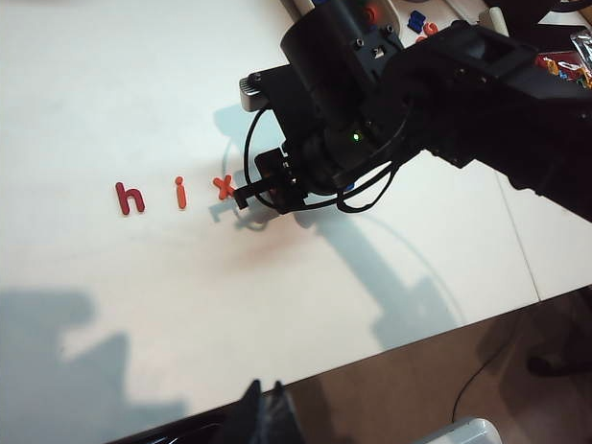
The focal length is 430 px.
The camera sees the spot at (233, 90) at a depth of 51 cm.
Seen from the camera, the spot at (417, 88) lies at a depth of 24 cm.
In the real scene, the spot at (468, 363) and the spot at (551, 402) are separated by 38 cm, point to point.
In camera coordinates, the spot at (468, 363) has a depth of 145 cm.
In this photo, of the spot at (189, 289) and the spot at (551, 402), the one closer to the camera is the spot at (189, 289).
The spot at (157, 37) and the spot at (233, 90) sit about 10 cm from each other.
